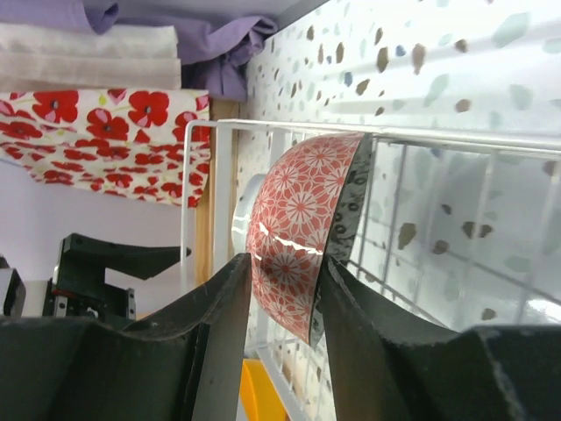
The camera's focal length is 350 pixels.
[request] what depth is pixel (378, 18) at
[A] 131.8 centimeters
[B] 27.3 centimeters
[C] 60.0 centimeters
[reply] B
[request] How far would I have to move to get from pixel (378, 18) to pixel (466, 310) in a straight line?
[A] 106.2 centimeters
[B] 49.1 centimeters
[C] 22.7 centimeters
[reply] C
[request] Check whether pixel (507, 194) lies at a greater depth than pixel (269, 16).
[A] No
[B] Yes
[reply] A
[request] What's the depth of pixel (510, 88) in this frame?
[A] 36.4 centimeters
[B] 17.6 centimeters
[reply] B
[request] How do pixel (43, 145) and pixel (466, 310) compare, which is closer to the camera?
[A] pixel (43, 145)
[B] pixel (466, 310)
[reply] B
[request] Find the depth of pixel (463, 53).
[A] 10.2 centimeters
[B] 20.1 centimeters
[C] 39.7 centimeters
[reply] B
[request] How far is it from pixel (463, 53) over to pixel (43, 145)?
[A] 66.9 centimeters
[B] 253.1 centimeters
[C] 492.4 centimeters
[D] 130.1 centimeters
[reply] A
